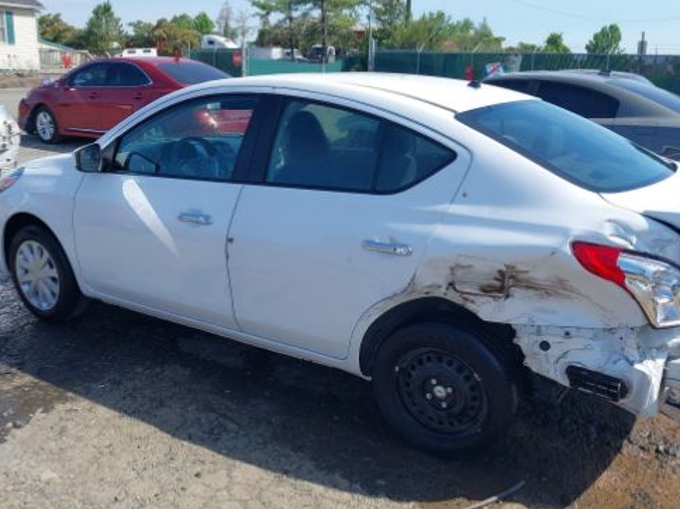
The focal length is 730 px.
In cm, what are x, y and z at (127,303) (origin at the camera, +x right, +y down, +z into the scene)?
(-126, 29, 441)

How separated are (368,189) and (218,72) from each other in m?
8.86

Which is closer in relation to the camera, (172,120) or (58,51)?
(172,120)

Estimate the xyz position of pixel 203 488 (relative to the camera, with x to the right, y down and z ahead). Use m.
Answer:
(-0.59, 1.02, 3.24)

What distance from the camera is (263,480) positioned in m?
3.30

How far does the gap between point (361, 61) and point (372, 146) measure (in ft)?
79.3

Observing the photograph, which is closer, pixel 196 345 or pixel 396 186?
pixel 396 186

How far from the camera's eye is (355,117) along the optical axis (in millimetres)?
3529

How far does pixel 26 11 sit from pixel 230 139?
131 ft

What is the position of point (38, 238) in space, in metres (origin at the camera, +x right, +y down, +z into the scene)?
(-1.93, -0.11, 4.75)

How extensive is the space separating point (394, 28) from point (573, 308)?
119 feet

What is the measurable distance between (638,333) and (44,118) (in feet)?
38.7

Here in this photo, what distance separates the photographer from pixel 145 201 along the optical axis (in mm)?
4126

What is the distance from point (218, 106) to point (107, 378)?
167 cm

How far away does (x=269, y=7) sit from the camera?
1536 inches

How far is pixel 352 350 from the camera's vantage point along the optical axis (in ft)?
11.6

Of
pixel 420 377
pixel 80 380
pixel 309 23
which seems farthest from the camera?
pixel 309 23

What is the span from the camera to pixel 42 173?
475 cm

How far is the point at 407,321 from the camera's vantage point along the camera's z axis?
11.0 feet

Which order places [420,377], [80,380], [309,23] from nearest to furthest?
[420,377]
[80,380]
[309,23]

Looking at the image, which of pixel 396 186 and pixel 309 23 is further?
pixel 309 23

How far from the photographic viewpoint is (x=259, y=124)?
3.81m

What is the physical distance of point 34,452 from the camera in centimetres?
351
